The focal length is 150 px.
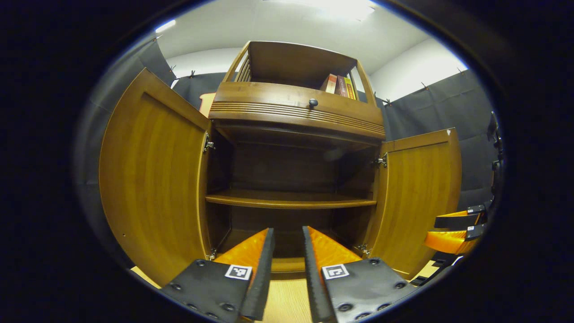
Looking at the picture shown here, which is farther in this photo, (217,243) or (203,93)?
(203,93)

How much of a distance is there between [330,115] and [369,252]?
1.781 ft

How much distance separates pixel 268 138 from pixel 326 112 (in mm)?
223

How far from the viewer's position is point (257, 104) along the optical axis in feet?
1.18

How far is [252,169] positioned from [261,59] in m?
0.71

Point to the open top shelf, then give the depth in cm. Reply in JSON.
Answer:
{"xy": [292, 63], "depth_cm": 63.7}

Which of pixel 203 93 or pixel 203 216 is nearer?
pixel 203 216

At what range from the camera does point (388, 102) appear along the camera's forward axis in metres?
1.13

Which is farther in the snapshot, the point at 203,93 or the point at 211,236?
the point at 203,93

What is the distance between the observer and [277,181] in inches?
26.67

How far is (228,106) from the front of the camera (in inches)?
13.68

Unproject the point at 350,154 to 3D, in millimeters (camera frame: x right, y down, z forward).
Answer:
(296, -43, 616)

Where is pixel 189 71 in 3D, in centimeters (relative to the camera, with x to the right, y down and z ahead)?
(-99.9, -108.0, 92.2)

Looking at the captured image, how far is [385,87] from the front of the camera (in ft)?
4.67

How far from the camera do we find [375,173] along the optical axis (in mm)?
430

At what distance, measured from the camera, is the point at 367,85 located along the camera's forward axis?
19.12 inches

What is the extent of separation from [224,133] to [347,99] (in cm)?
43.4

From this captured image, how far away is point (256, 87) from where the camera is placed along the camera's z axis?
0.37 metres
